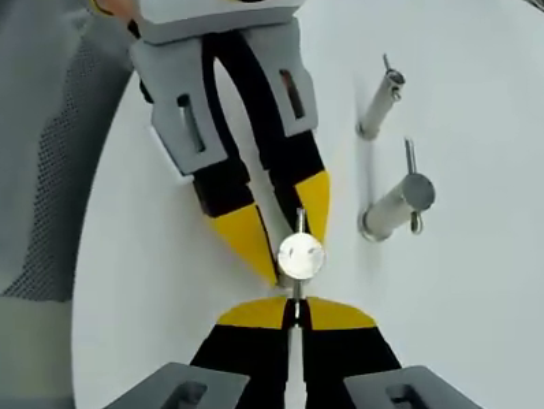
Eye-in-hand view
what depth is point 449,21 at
264 millimeters

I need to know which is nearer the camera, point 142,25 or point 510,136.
point 142,25

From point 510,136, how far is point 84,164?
412 millimeters

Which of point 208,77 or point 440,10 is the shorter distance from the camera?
point 208,77

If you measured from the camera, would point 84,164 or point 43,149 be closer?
point 43,149

